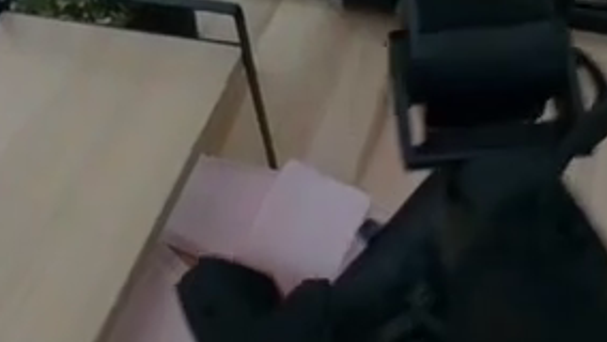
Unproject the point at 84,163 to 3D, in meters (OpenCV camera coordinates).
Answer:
(-0.137, -0.004, 0.443)

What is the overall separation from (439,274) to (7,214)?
0.955 feet

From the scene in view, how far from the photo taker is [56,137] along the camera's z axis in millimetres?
458

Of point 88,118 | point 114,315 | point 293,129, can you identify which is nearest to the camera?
point 114,315

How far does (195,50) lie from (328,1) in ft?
0.94

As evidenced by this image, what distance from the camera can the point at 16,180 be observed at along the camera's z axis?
0.44 m

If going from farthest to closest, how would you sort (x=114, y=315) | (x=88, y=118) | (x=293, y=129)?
(x=293, y=129) → (x=88, y=118) → (x=114, y=315)

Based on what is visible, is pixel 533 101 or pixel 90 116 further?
pixel 90 116

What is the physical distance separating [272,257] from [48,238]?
0.495 feet

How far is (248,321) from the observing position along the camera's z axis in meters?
0.29

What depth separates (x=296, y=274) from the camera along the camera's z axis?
482mm

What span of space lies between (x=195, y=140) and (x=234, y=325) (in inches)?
7.04

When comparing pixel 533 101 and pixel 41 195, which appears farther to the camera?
pixel 41 195

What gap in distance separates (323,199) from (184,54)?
0.14 m

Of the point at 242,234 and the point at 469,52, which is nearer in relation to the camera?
the point at 469,52

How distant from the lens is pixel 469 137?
0.28m

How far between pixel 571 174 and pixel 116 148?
1.195 ft

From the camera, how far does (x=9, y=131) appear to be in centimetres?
46.6

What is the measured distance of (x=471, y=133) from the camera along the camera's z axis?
28.5cm

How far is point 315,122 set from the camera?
0.64 meters

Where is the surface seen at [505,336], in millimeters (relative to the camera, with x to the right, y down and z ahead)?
(26, 21, 85)

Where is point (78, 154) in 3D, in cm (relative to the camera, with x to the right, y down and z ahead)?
(-14.3, -1.0, 44.7)

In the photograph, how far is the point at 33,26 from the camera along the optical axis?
523mm
